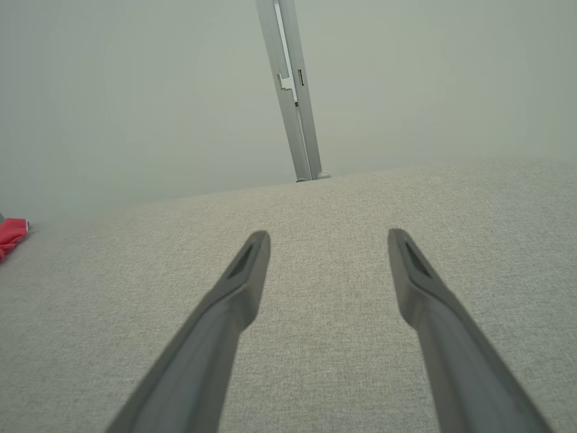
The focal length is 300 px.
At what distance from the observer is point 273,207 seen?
1.359 feet

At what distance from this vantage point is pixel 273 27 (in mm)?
636

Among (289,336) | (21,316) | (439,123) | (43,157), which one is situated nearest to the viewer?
(289,336)

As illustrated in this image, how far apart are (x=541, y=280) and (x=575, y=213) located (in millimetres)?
129

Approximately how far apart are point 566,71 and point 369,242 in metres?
0.717

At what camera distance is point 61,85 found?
763mm

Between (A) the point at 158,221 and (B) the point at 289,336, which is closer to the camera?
(B) the point at 289,336

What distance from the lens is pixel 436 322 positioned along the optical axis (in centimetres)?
6.8

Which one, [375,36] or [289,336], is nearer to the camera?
[289,336]

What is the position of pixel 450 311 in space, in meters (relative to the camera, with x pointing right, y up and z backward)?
(0.040, -0.023, -0.068)

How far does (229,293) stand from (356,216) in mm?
288

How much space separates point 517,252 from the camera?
25.1 cm

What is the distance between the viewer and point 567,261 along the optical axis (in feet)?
0.758

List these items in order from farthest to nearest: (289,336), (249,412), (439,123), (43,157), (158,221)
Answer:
(43,157) → (439,123) → (158,221) → (289,336) → (249,412)

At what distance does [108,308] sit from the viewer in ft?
1.002

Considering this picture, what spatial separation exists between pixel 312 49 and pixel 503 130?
0.513m

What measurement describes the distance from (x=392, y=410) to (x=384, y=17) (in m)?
0.705

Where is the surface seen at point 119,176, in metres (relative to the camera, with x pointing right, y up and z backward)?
(-0.480, 0.114, -0.883)

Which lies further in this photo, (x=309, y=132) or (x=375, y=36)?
(x=309, y=132)

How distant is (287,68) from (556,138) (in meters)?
0.696

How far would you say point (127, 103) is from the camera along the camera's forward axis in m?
0.765

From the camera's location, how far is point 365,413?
178mm

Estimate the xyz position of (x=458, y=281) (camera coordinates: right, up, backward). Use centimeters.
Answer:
(14.5, -5.6, -23.9)
